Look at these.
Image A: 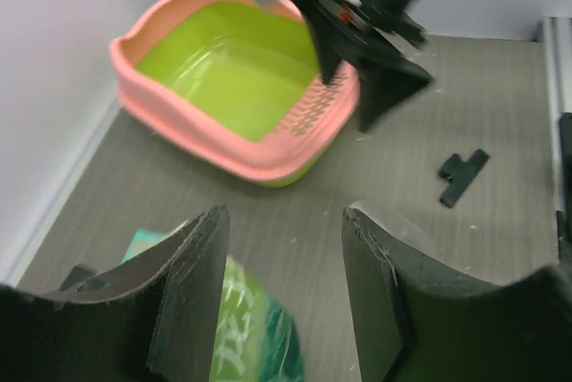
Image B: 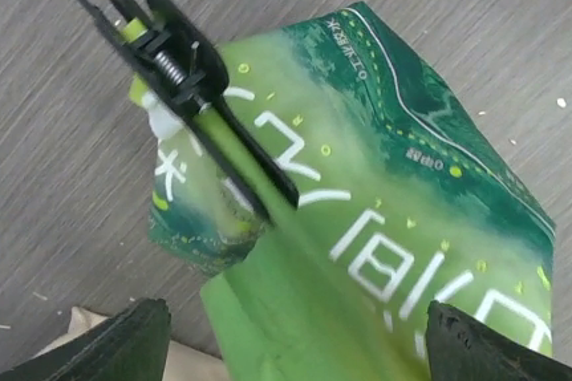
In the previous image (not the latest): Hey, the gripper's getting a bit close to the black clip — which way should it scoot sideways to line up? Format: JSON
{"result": "right"}
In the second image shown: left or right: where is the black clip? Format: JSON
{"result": "left"}
